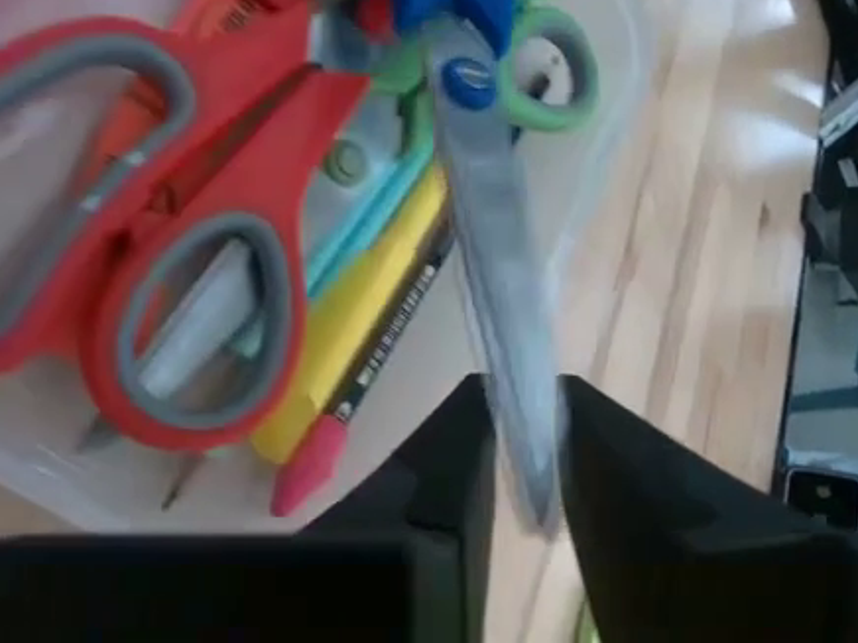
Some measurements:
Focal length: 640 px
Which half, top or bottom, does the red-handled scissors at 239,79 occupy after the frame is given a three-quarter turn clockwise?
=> bottom
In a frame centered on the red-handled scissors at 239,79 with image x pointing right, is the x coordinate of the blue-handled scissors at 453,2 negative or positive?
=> positive
